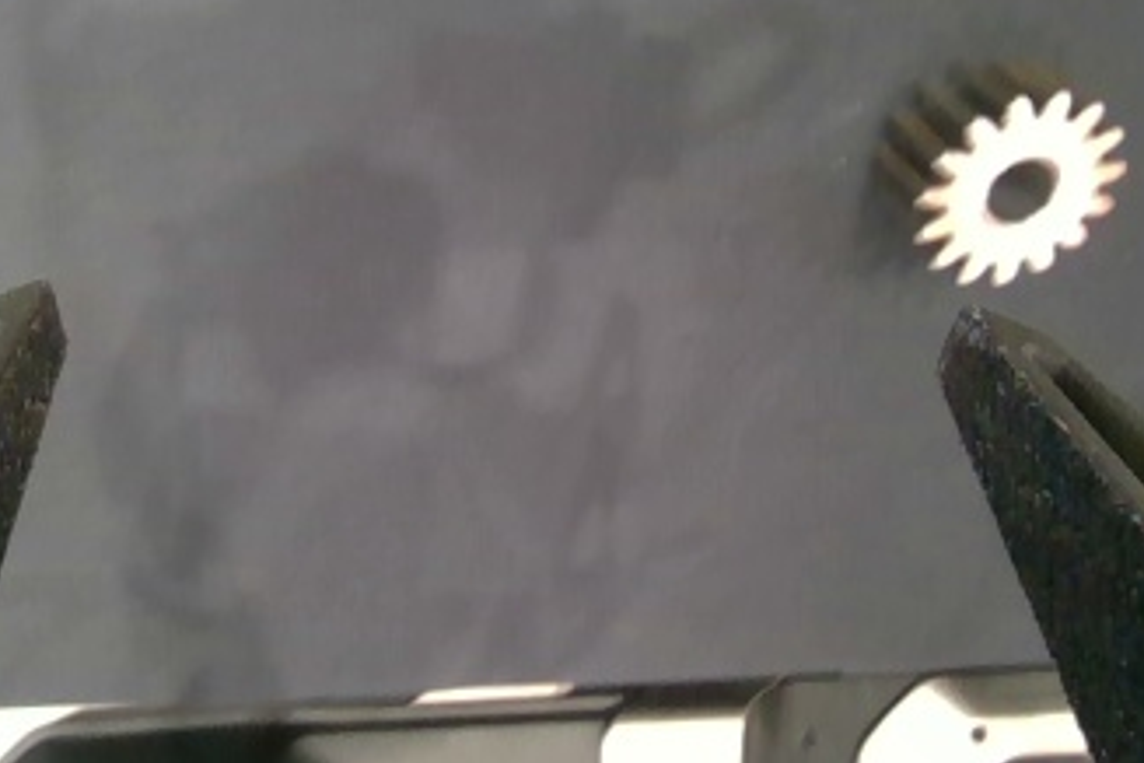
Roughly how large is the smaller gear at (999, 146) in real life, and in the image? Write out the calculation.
Physical size ≈ 4.3 cm
Opposite edges: (964, 75), (1054, 257)
Size in the image = sqrt((1054 - 964)^2 + (257 - 75)^2) = 203 px
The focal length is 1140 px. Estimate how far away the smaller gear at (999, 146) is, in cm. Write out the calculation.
Depth = focal length * physical size / size in the image = 1140 * 4.3 / 203 = 24.1 cm
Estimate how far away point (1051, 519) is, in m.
0.104
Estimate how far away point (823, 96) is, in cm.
24.2
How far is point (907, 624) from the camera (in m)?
0.336
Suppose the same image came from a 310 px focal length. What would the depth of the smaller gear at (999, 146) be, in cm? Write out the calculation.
Depth = focal length * physical size / size in the image = 310 * 4.3 / 203 = 6.6 cm
